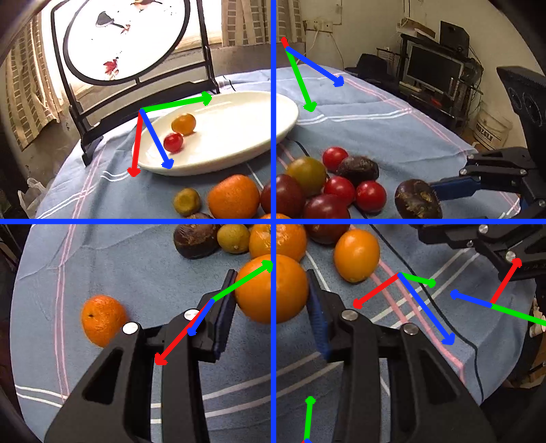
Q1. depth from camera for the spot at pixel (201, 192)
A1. 0.220 meters

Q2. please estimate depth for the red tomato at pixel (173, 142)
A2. 0.256 meters

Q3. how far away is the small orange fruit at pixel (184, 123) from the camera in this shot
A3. 0.292 meters

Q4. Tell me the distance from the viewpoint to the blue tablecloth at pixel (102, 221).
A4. 0.197 meters

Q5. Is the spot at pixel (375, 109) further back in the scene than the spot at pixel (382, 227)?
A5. Yes

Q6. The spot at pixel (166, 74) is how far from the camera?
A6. 0.341 meters

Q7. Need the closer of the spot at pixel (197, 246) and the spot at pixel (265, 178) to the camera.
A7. The spot at pixel (197, 246)

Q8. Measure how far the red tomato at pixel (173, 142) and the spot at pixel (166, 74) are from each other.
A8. 0.259 meters

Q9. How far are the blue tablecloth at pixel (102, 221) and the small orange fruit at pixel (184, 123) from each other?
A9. 0.197 meters

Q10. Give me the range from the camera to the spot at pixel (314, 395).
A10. 0.095 meters

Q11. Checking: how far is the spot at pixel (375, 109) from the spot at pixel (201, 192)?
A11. 0.388 meters

